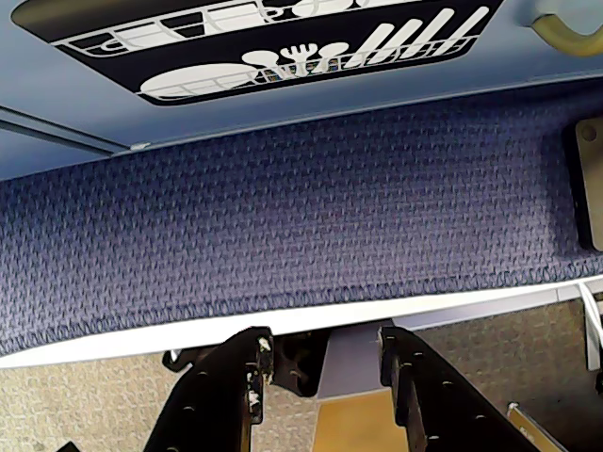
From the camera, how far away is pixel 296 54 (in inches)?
7.72

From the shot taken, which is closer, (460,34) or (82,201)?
(460,34)

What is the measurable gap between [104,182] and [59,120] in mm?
77

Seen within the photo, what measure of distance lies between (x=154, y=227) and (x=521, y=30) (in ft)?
0.613

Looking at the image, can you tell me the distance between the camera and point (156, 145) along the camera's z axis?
28.6 cm

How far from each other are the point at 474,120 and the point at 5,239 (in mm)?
238

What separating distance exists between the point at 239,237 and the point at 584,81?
0.599ft

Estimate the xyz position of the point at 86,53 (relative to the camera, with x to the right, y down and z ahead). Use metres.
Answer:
(-0.065, -0.046, 0.164)

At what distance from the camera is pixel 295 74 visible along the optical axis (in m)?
0.218

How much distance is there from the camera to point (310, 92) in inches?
9.63

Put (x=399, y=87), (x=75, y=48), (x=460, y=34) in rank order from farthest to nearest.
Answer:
(x=399, y=87)
(x=460, y=34)
(x=75, y=48)

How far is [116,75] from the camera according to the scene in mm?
185

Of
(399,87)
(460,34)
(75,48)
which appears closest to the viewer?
(75,48)

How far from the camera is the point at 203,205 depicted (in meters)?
0.295

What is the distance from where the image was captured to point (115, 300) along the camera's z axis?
301mm

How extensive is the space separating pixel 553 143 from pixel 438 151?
5.7 centimetres

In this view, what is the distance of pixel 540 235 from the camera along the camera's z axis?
0.977 feet

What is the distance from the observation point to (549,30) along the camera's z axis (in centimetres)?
19.5

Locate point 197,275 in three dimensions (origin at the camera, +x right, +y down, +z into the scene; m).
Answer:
(-0.061, 0.025, 0.299)

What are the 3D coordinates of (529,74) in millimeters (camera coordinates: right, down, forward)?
(93, -66, 271)

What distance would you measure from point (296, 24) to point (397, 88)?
0.324ft

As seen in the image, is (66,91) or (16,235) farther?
(16,235)

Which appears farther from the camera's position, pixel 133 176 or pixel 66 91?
pixel 133 176
